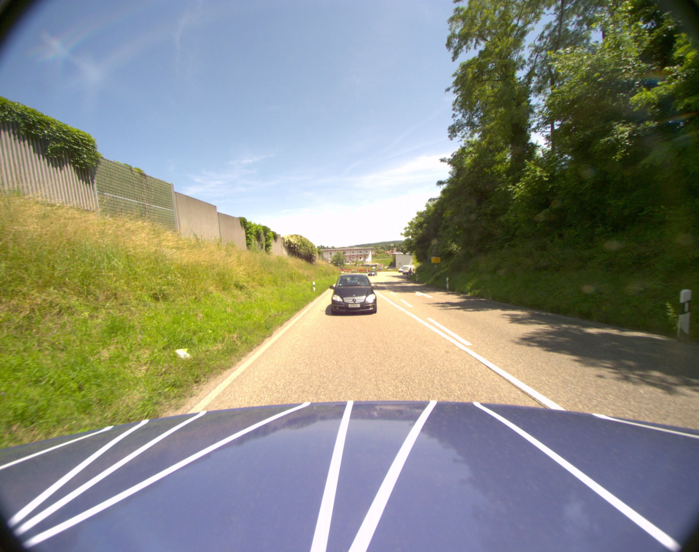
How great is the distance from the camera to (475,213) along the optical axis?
20683 millimetres

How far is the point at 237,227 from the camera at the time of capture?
2392 cm

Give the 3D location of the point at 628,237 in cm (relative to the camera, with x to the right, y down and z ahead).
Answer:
(1009, -150, 891)

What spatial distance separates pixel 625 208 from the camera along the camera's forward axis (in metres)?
9.01

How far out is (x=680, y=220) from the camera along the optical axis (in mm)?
6995

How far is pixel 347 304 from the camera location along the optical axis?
9.13 m

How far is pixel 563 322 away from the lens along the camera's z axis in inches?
288

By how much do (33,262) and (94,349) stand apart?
2.05 m

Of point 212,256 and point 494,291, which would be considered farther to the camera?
point 494,291

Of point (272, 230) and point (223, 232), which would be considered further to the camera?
point (272, 230)

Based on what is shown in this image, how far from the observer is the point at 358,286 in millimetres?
10910

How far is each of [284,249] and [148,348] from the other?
3279 cm

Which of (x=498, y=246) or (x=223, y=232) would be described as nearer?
(x=498, y=246)

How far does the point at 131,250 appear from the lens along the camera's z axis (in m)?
7.06

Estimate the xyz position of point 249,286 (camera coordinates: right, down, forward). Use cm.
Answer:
(-497, 37, 1208)

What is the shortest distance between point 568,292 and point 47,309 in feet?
45.4

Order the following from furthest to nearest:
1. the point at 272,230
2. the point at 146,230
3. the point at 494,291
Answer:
the point at 272,230 > the point at 494,291 > the point at 146,230

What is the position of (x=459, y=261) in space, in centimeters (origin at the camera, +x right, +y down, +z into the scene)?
(1048, -161, 2356)

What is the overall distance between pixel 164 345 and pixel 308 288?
59.2 feet

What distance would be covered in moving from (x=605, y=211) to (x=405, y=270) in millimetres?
57848

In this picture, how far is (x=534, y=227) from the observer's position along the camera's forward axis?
12726mm

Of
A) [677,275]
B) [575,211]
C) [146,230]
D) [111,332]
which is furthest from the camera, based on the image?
[575,211]

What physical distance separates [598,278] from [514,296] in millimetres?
3564
